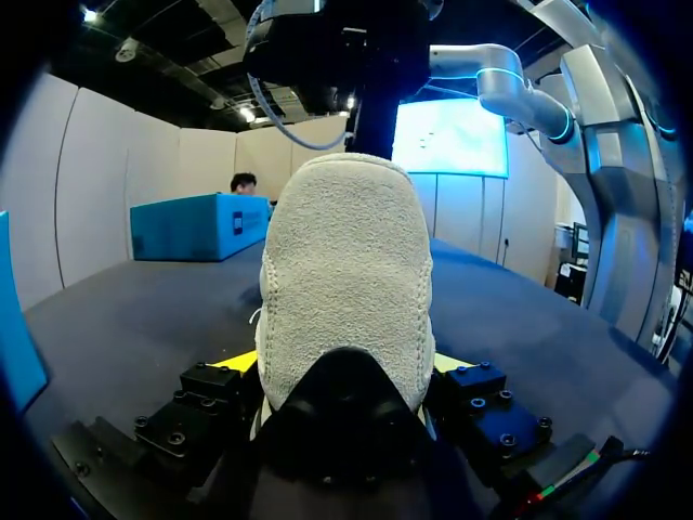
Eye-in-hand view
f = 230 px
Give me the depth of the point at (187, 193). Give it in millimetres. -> 2031
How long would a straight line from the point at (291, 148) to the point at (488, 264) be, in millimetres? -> 2467
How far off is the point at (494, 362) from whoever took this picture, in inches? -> 5.7
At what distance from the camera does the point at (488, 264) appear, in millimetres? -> 468
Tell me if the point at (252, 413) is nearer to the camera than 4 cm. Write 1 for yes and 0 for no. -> 0
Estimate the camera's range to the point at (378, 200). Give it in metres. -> 0.095
